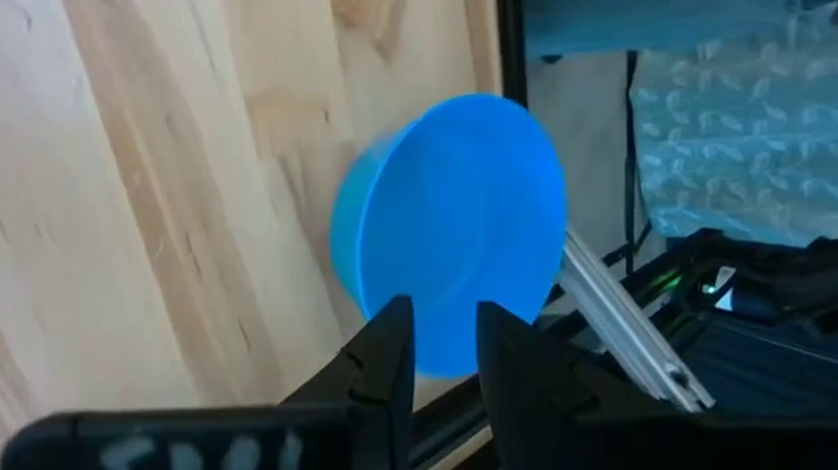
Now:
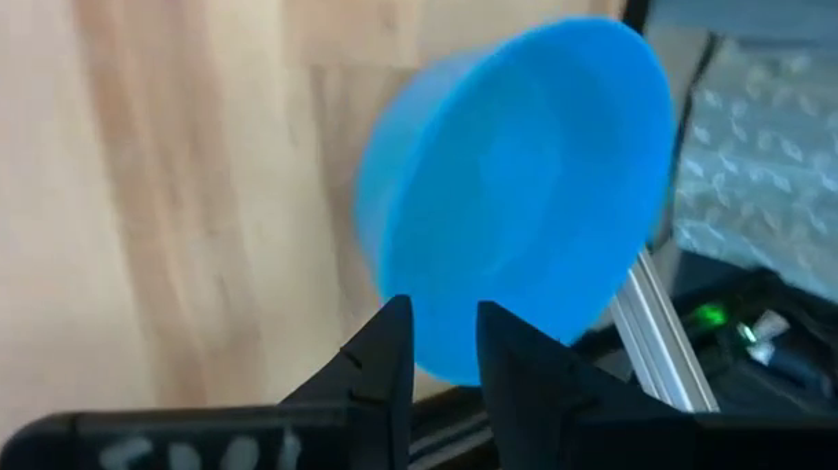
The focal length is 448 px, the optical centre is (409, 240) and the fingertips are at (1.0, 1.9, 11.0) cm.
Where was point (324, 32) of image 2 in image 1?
[282, 131]
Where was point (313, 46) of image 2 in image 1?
[276, 142]
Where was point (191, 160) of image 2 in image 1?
[205, 239]
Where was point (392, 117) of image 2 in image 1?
[348, 182]
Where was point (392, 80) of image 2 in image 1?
[342, 154]
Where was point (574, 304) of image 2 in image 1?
[525, 287]
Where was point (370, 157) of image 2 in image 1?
[335, 211]
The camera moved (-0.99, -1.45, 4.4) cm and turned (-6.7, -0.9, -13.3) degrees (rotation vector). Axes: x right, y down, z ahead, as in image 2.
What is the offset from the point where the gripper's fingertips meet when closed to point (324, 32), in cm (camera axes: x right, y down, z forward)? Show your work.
In image 1: (282, 131)
Lens distortion: small
Corrected for the turn = (282, 131) rotated by (6.7, 0.9, 13.3) degrees = (320, 48)
Parallax in y = 48 − 32 = 16 px
Pixels from centre = 48 − 240 = -192 px
Depth = (focal length × move down − pixels from centre × move ahead) / parallax = (448 × (-1.45) − (-192) × 4.4) / 16 = (-649.6 − (-844.8)) / 16 = 195.2 / 16 = 12.2 cm
Right of the camera = (x − centre x) × depth / focal length = (324 − 409) × 12.2 / 448 = -2.3 cm
Down from the camera = (y − centre y) × depth / focal length = (32 − 240) × 12.2 / 448 = -5.7 cm
Offset = (right, down, depth) − fingertips = (-2.3, -5.7, 12.2) − (1.0, 1.9, 11.0) = (-3.3, -7.6, 1.2) cm
Between the fingers? no
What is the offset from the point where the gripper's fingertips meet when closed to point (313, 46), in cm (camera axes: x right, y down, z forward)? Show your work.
In image 1: (276, 142)
Lens distortion: small, but the point shifts too little to triangulate reliably
Depth ≈ 12.4 cm
Right of the camera = (x − centre x) × depth / focal length = (313 − 409) × 12.4 / 448 = -2.7 cm
Down from the camera = (y − centre y) × depth / focal length = (46 − 240) × 12.4 / 448 = -5.4 cm
Offset = (right, down, depth) − fingertips = (-2.7, -5.4, 12.4) − (1.0, 1.9, 11.0) = (-3.7, -7.3, 1.4) cm
Between the fingers? no
